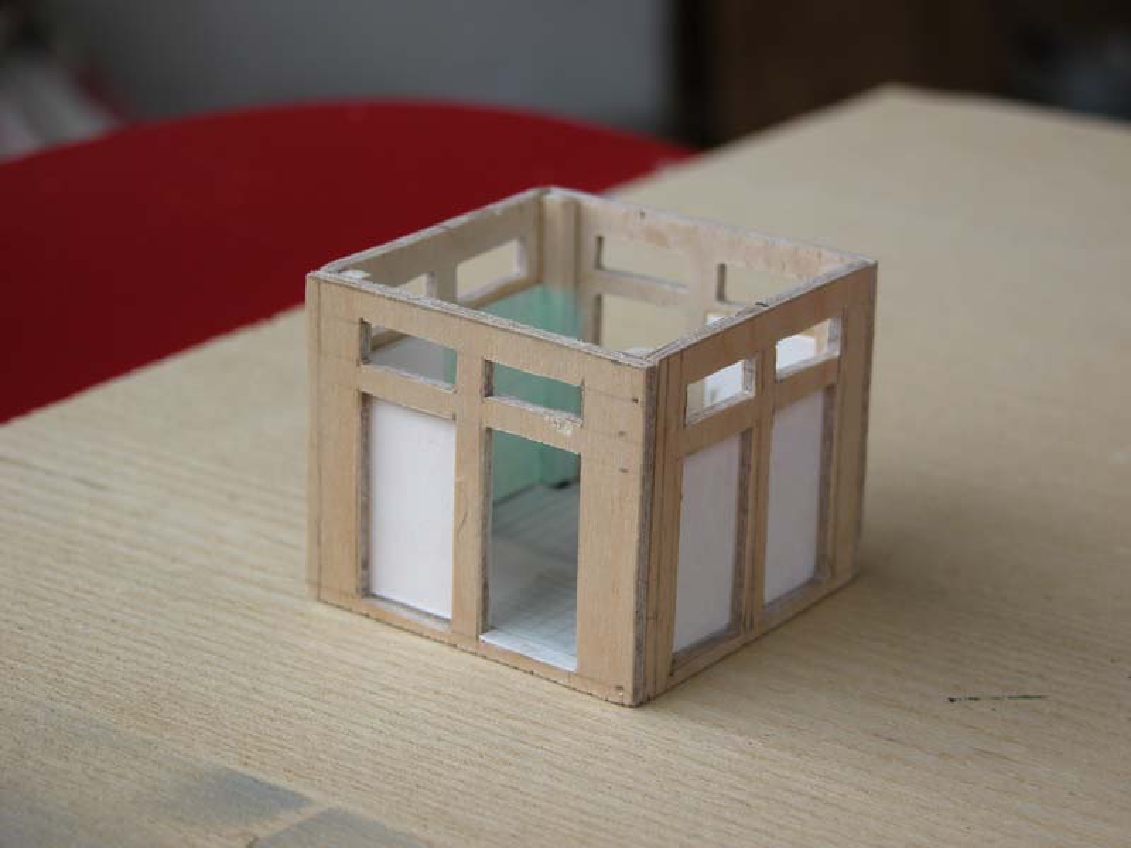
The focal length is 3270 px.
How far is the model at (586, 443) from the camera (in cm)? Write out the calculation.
Opposite edges: (307, 439), (868, 436)
Physical size ≈ 6.6 cm
Size in pixels = sqrt((868 - 307)^2 + (439 - 436)^2) = 561 px
Distance from the camera = focal length * physical size / size in pixels = 3270 * 6.6 / 561 = 38.5 cm
